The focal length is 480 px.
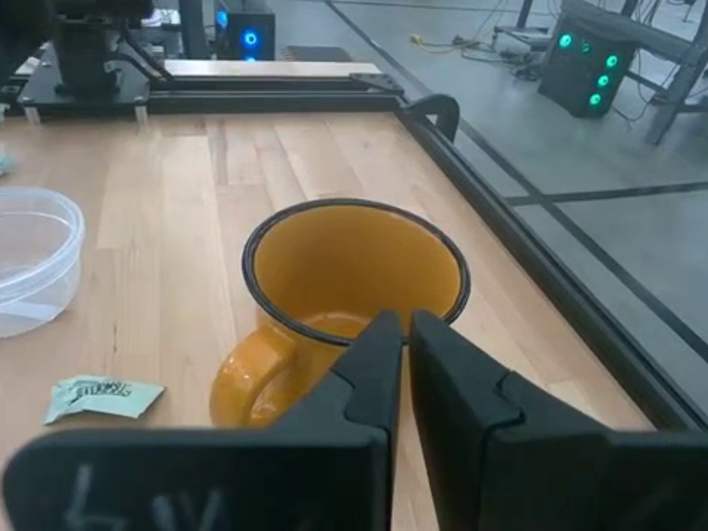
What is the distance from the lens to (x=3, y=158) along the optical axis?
1.466 feet

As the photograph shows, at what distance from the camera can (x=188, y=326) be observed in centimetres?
31.7

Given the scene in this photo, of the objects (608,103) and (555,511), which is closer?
(555,511)

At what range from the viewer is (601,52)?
3.051 m

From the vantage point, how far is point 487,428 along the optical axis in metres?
0.060

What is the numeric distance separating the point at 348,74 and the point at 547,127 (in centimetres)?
268.7

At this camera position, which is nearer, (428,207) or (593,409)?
(593,409)

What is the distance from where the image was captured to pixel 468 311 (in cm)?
35.8

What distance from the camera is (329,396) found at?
0.223ft

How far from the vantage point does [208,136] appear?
53.0cm

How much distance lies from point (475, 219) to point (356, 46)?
369.3 centimetres

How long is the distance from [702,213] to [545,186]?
78.8cm

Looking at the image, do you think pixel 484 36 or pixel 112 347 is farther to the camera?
pixel 484 36

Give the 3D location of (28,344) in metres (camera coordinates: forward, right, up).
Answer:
(0.292, -0.199, -0.048)

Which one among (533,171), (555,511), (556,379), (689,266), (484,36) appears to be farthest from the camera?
(484,36)

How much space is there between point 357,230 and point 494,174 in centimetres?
232.0

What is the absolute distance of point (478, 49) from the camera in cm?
414.8

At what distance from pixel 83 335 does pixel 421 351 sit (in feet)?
0.917

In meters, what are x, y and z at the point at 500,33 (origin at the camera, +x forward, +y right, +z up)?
(4.217, 1.297, 2.055)

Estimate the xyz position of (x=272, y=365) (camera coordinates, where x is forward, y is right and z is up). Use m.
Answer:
(0.203, -0.035, -0.042)

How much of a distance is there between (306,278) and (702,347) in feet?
5.948

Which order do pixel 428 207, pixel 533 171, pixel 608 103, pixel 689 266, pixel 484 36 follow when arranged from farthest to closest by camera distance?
1. pixel 484 36
2. pixel 608 103
3. pixel 533 171
4. pixel 689 266
5. pixel 428 207

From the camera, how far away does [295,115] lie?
1.965ft
